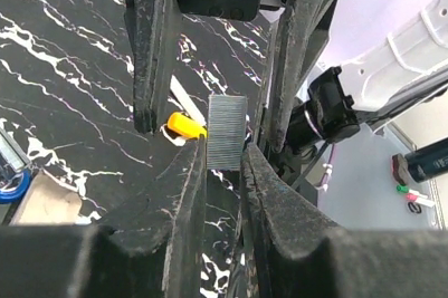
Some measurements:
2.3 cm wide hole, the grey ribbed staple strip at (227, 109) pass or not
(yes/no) yes
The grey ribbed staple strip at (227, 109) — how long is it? 2.5 cm
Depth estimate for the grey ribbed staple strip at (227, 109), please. 14.7 cm
